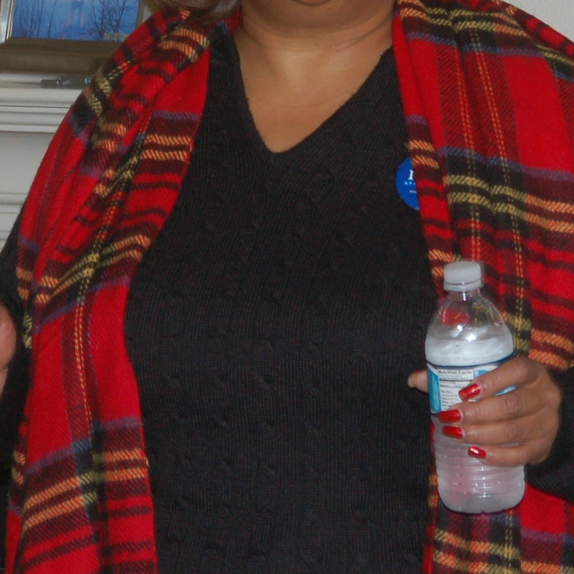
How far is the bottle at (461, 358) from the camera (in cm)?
336.0
